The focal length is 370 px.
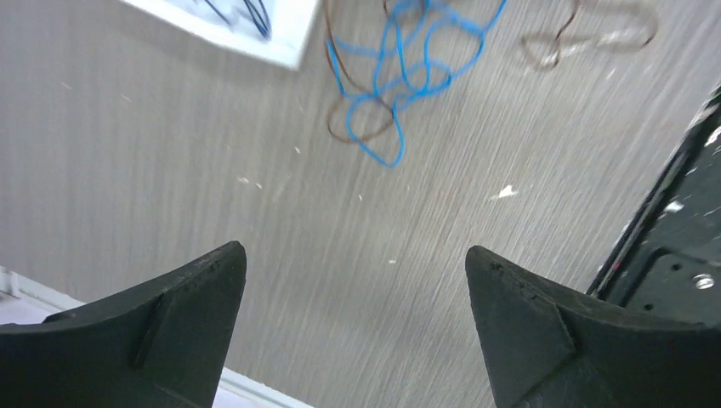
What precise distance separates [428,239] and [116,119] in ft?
1.115

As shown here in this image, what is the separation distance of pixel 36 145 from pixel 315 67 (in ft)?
1.128

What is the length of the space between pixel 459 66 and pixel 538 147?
3.58 inches

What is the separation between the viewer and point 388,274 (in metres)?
0.360

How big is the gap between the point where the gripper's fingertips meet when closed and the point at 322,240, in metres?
0.219

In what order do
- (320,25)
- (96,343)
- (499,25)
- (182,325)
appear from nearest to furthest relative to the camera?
(96,343), (182,325), (499,25), (320,25)

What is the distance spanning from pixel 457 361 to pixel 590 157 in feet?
0.753

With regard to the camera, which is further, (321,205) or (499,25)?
(321,205)

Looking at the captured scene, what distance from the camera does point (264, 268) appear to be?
390 mm

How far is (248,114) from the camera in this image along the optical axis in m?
0.343

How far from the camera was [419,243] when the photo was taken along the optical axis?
0.343 metres

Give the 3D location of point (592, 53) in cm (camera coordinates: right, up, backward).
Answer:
(17.1, 11.3, -26.7)

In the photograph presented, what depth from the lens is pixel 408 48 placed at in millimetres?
295

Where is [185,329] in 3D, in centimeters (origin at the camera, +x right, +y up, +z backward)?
(-4.7, -3.3, -9.9)

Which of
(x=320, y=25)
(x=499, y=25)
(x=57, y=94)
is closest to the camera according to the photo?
(x=499, y=25)

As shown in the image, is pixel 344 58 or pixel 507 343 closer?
pixel 507 343

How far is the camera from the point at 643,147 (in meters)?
0.278

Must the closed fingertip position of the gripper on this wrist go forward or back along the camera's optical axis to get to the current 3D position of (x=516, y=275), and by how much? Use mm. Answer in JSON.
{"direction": "back", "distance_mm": 44}

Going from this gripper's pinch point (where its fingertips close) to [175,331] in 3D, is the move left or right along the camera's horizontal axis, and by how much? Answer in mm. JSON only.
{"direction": "left", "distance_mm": 45}

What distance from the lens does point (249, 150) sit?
0.353m

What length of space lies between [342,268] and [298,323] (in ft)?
0.293

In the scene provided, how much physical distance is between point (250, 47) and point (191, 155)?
15.4 centimetres

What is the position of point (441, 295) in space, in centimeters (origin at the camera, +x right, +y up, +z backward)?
(7.9, -8.6, -35.4)

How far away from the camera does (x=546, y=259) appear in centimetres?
32.1

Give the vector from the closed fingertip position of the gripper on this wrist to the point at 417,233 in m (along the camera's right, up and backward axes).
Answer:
(0.056, -0.007, -0.191)

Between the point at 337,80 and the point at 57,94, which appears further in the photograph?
the point at 57,94

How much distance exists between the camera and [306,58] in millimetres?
315
